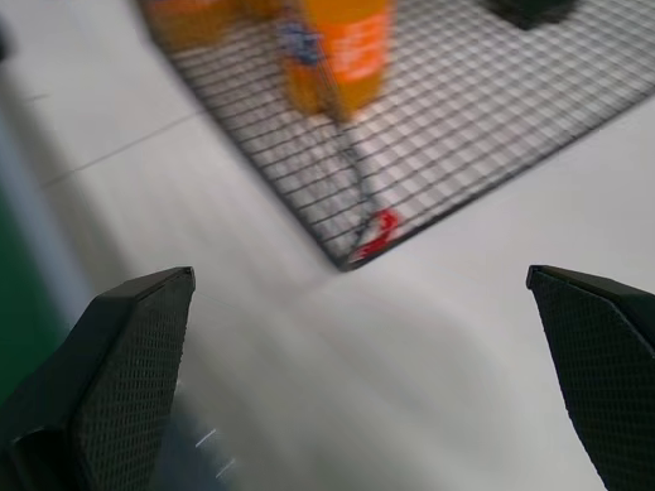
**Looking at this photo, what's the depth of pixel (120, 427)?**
It's roughly 6.9 centimetres from the lens.

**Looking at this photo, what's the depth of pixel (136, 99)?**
It's roughly 31.4 centimetres from the lens.

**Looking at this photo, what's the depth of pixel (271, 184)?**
It's roughly 26.4 centimetres from the lens.

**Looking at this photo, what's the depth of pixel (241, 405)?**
It's roughly 19.8 centimetres from the lens.

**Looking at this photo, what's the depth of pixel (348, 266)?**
It's roughly 23.3 centimetres from the lens.

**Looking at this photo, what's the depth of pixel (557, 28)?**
It's roughly 33.5 centimetres from the lens.

